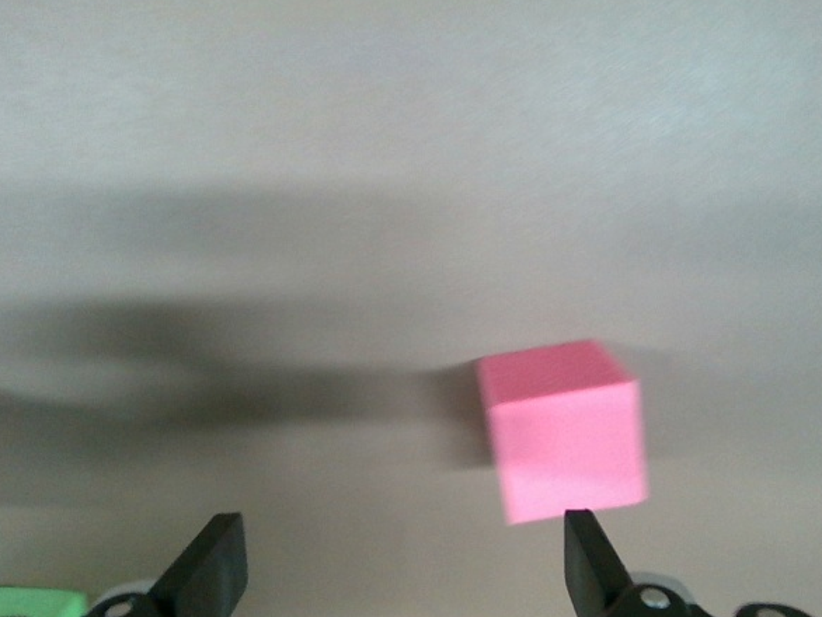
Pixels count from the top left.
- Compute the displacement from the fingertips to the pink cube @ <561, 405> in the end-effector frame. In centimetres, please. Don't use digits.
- six centimetres right, two centimetres up, seven centimetres forward
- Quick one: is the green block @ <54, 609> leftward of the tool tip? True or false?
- true
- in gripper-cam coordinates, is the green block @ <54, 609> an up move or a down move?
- down
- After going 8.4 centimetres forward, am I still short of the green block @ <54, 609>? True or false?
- true
